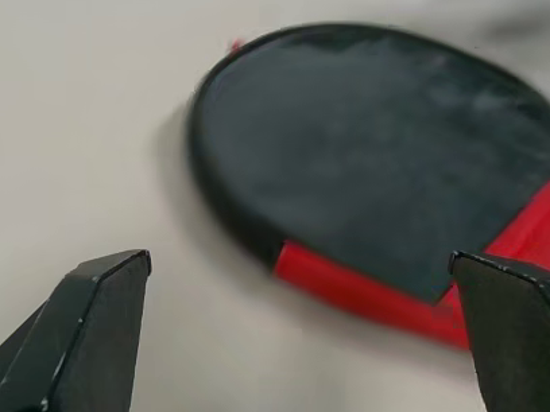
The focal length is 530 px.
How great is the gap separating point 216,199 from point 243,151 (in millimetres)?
27

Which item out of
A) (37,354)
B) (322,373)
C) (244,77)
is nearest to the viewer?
(37,354)

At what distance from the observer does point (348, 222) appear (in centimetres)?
20.0

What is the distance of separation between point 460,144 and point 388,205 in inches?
2.24

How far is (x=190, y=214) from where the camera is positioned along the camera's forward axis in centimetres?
21.7

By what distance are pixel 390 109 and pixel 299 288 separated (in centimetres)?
11.0

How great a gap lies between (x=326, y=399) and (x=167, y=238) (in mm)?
87

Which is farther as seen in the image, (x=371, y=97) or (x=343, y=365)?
(x=371, y=97)

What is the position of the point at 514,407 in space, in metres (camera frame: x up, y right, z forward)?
(-0.030, 0.036, 0.079)

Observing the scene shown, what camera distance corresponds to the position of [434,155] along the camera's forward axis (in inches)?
9.25

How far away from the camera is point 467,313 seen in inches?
3.93

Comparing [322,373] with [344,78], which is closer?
[322,373]

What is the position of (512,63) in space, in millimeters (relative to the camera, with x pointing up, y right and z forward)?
(86, 144, 328)

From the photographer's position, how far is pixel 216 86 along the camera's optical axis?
0.25m

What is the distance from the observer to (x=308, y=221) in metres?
0.20

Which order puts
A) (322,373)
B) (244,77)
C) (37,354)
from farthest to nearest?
(244,77), (322,373), (37,354)

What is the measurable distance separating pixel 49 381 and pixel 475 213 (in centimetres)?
18.6

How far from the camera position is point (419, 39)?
297mm

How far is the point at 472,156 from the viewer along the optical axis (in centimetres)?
23.7

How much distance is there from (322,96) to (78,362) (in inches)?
8.25

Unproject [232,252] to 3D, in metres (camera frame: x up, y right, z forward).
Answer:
(-0.018, -0.017, 0.205)

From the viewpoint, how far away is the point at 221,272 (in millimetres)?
197

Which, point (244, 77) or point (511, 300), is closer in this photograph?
point (511, 300)
